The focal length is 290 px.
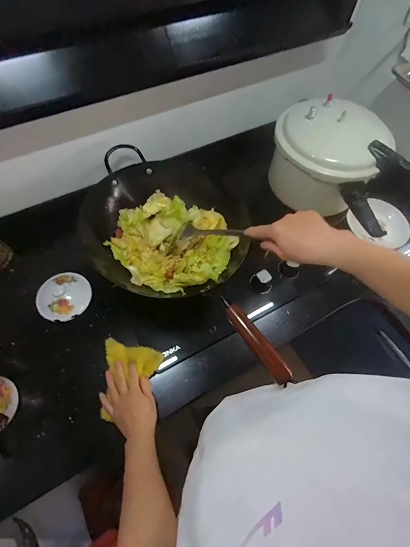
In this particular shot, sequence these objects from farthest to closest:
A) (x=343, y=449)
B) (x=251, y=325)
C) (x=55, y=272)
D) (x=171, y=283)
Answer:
(x=55, y=272) > (x=171, y=283) > (x=251, y=325) > (x=343, y=449)

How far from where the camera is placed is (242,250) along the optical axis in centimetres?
62.8

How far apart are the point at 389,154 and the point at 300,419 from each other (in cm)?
54.3

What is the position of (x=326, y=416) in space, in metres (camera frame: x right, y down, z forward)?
(0.120, 0.141, 0.286)

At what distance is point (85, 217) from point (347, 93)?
34.77 inches

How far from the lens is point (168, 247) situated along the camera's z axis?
669 mm

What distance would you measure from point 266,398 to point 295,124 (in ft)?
1.909

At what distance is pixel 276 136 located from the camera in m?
0.663

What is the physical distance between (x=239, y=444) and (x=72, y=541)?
0.632 m

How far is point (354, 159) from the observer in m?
0.678

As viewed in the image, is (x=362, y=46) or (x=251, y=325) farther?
(x=362, y=46)

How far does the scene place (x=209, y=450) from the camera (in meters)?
0.305

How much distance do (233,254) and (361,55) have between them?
27.12 inches

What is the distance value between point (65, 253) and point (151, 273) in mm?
313

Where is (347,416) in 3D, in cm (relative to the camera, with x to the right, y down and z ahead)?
(13.4, 13.5, 27.3)

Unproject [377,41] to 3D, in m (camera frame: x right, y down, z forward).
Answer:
(0.440, -0.593, 0.741)

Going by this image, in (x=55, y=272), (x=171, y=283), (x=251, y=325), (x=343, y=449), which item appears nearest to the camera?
(x=343, y=449)

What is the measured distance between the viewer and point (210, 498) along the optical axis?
255mm

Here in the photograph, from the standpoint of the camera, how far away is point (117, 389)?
0.582 m

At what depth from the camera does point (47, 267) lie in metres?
0.743

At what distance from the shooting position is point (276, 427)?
304mm

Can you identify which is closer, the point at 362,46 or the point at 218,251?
the point at 218,251

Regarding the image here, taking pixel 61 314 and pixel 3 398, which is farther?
pixel 61 314
